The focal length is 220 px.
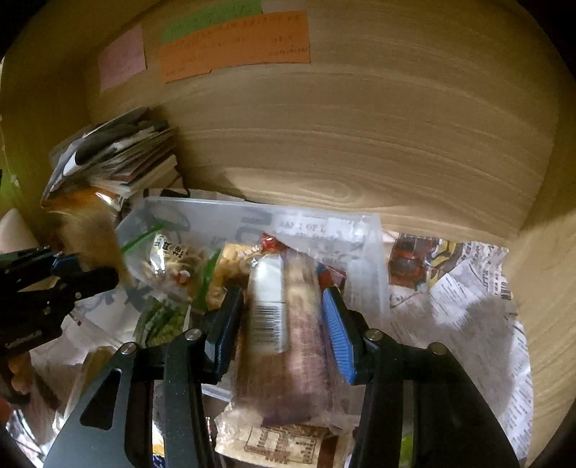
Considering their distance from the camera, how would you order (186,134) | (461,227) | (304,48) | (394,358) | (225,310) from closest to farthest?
(394,358), (225,310), (304,48), (461,227), (186,134)

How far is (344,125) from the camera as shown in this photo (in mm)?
202

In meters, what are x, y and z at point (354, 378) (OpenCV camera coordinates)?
(0.024, 0.047, 0.061)

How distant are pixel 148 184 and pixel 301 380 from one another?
0.903 ft

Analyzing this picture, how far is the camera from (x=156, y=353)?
6.8 cm

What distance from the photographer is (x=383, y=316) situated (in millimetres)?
113

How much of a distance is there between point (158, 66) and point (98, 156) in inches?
5.75

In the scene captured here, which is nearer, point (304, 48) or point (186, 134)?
point (304, 48)

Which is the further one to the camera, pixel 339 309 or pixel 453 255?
pixel 453 255

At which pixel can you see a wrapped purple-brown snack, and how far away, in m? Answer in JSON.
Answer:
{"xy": [288, 346], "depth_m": 0.094}

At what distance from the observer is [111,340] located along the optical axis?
16.5cm

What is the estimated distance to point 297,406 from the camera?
80mm

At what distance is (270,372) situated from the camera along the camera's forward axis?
0.086m

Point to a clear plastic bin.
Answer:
(364, 266)

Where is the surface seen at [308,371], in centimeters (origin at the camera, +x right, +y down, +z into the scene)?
(1.2, 5.8, 8.5)

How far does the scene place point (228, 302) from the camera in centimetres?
9.9

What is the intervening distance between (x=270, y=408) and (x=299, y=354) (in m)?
0.030

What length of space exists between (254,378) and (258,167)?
0.241 meters

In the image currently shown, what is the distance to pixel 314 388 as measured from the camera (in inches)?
3.22
